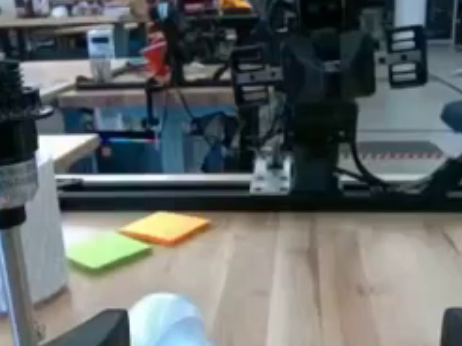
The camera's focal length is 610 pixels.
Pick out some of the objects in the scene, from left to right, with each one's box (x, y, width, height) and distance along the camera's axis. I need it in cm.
- green sticky note pad: [66, 233, 84, 40]; 64.0 cm
- orange sticky note pad: [120, 212, 90, 32]; 70.5 cm

